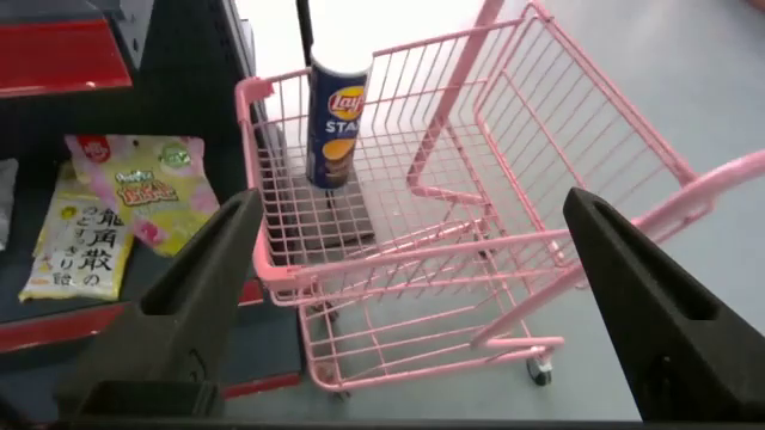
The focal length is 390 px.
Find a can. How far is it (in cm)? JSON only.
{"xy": [341, 66], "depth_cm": 42.2}
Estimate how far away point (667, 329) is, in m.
0.074
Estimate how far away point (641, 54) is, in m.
2.081
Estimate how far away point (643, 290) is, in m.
0.082
